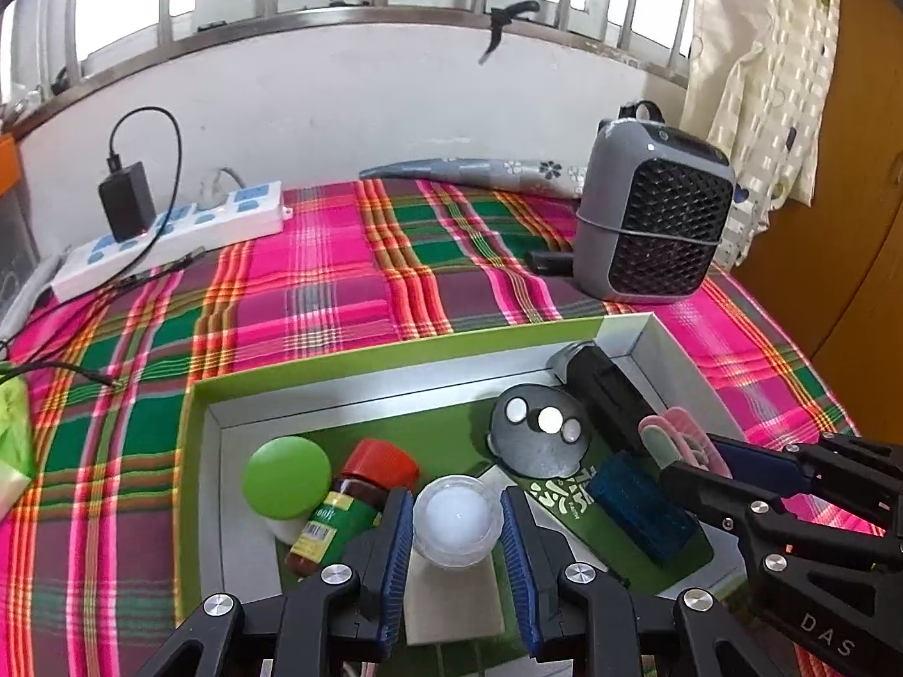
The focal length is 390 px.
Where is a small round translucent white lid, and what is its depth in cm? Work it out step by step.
Position in the image: (456, 520)
Opposite edges: (458, 475), (458, 568)
Size in pixels = 568 - 475 = 93 px
True size ~ 2.8 cm
Distance = focal length * true size / size in pixels = 390 * 2.8 / 93 = 11.7 cm
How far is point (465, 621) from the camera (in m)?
0.11
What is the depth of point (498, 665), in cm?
11.8
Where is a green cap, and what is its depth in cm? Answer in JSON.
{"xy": [287, 477], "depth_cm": 12.7}
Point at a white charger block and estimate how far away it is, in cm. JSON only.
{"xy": [451, 592], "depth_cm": 11.8}
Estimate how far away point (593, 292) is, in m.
0.25
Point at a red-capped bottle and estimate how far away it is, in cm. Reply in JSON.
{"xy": [352, 506], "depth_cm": 12.2}
